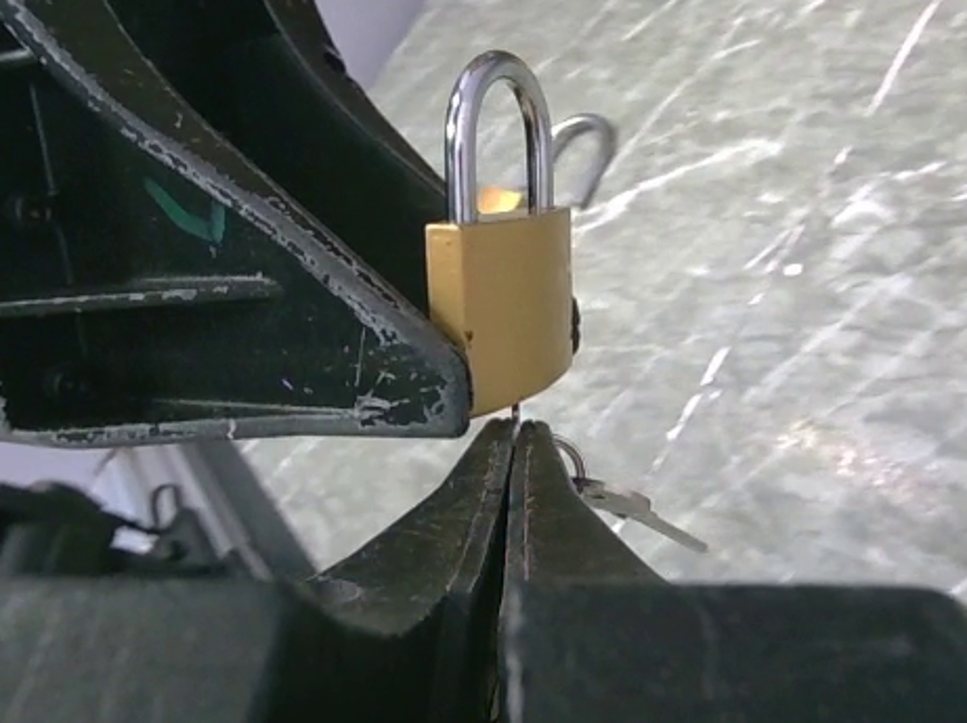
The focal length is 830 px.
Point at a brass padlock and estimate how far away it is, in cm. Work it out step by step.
Location: (498, 271)
Edges: (491, 53), (504, 407)
Size in pixels = sqrt((504 - 491)^2 + (407 - 53)^2) = 354 px
Real size: about 5.6 cm
Distance = focal length * real size / size in pixels = 830 * 5.6 / 354 = 13.1 cm
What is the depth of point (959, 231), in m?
0.302
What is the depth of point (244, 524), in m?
0.554
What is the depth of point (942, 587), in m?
0.252
